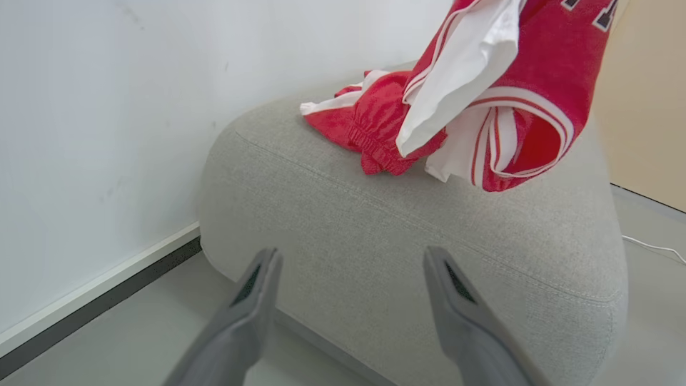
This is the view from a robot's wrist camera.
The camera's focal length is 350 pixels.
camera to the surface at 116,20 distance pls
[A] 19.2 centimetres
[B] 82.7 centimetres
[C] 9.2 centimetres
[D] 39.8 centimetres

[D] 39.8 centimetres

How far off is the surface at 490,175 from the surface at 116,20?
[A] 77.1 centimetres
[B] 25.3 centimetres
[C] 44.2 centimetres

[C] 44.2 centimetres

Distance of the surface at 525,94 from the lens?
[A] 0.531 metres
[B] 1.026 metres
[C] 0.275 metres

[C] 0.275 metres

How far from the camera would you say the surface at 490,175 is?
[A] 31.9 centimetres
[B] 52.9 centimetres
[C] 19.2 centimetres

[A] 31.9 centimetres

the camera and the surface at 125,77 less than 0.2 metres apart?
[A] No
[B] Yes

[A] No

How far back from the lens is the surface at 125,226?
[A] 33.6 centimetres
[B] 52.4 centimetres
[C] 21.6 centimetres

[B] 52.4 centimetres

